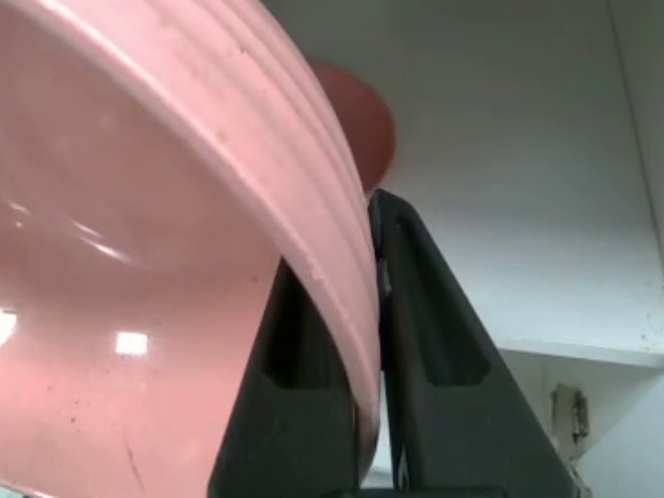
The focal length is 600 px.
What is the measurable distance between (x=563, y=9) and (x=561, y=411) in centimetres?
32.4

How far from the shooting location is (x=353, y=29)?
461mm

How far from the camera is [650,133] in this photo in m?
0.390

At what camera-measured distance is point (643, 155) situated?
385mm

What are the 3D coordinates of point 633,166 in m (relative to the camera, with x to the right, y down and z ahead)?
(0.191, -0.052, 0.379)

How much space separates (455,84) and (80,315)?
34.1 cm

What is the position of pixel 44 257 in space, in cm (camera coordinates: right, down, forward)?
(-7.4, 0.2, 15.1)

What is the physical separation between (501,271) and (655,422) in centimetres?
13.3

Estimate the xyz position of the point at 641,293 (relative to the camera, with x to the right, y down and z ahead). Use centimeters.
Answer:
(17.1, 2.5, 33.4)

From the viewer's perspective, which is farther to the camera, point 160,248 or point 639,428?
point 639,428

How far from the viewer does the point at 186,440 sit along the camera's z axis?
0.471 feet

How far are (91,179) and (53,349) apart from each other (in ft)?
0.154

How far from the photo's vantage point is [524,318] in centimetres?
33.2

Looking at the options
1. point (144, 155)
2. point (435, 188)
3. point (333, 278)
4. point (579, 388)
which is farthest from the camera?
point (579, 388)

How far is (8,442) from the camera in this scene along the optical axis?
0.145 meters

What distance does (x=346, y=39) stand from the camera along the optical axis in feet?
1.497

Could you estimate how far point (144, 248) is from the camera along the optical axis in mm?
148

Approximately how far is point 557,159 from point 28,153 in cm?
33.1

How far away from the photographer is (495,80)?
1.393 ft

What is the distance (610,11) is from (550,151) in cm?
15.6

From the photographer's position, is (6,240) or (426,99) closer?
(6,240)

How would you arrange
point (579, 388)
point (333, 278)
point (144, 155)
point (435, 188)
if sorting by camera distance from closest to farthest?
point (333, 278) → point (144, 155) → point (435, 188) → point (579, 388)

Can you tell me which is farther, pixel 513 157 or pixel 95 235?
pixel 513 157
